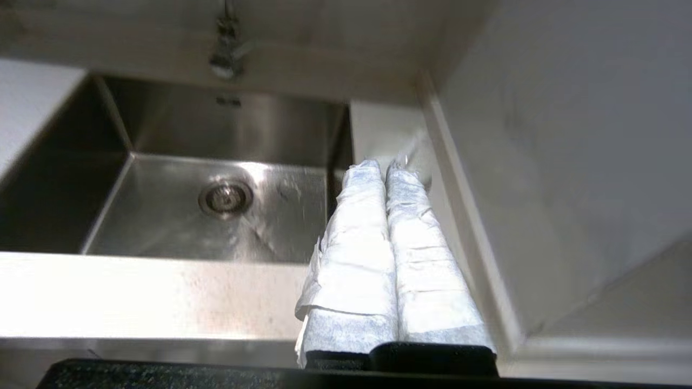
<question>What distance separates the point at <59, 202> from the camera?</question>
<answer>0.610 metres</answer>
